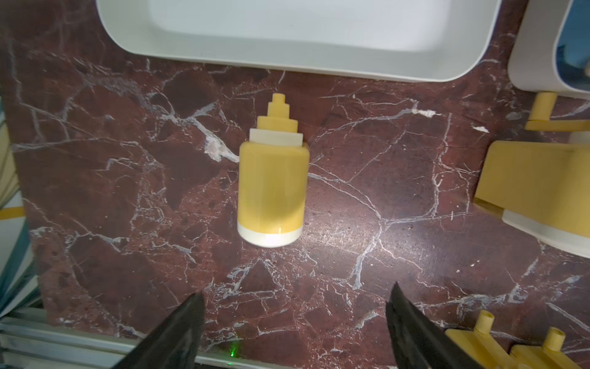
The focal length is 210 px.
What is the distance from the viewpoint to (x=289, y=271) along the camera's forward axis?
0.764ft

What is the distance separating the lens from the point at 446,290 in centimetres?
22.6

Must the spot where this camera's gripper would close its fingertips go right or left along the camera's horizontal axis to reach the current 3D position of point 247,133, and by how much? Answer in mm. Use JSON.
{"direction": "left", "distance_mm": 46}

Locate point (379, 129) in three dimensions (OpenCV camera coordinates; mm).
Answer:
(79, -47, 192)

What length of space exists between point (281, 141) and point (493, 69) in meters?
0.197

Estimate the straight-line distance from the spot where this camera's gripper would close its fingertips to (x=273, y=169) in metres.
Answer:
0.065

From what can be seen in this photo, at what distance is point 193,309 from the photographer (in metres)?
0.085

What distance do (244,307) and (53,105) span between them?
28.1cm

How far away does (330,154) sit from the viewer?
0.200m

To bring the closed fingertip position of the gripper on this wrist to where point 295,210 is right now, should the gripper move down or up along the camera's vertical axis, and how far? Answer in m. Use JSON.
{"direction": "up", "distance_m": 0.035}

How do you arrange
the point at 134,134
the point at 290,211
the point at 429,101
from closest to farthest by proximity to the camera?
the point at 290,211 → the point at 429,101 → the point at 134,134

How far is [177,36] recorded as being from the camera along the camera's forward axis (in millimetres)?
183

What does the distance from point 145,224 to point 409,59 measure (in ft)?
0.996

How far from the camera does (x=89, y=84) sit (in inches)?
7.83

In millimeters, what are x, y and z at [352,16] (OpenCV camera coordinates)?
(47, -130, 170)

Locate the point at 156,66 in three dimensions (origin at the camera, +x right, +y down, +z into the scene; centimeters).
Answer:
(-12.9, -10.2, 19.2)

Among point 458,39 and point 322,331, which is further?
point 322,331

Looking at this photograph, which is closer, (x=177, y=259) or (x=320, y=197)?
(x=320, y=197)

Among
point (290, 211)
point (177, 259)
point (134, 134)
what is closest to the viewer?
point (290, 211)

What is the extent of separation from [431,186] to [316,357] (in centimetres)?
23.3

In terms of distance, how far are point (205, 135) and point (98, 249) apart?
187mm

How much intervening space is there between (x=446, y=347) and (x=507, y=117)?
0.703 ft

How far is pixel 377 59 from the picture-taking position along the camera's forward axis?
0.174 m

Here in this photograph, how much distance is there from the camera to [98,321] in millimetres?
267

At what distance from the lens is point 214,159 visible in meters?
0.208

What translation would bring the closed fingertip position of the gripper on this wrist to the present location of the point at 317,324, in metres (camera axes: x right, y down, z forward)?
(0.027, 0.106, 0.151)

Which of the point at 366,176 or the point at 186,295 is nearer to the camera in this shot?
the point at 366,176
